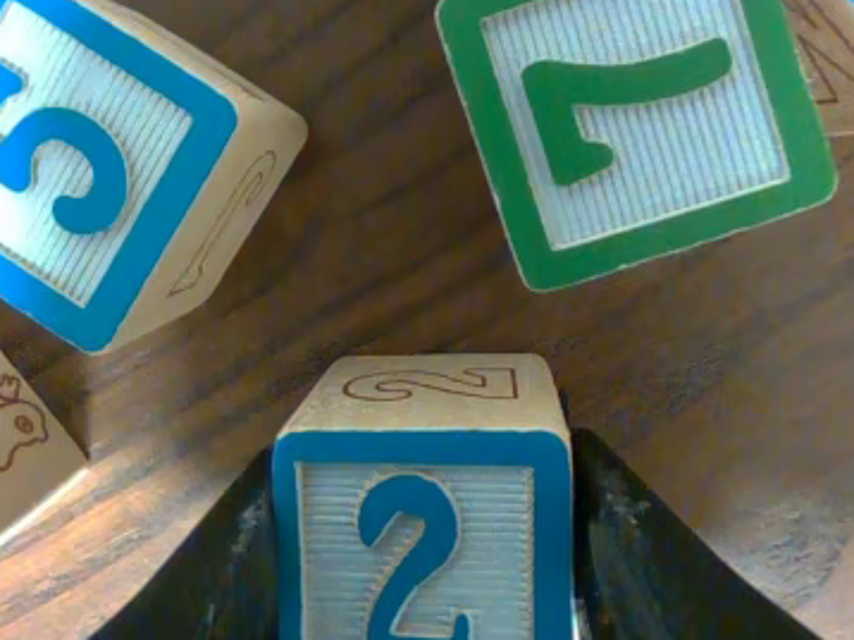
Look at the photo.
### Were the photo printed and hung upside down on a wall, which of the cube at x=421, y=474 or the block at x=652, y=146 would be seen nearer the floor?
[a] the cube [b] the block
b

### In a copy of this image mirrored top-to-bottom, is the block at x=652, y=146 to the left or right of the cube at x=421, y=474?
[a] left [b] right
b

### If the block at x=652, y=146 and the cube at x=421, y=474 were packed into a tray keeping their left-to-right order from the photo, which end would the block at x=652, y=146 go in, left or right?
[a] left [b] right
b

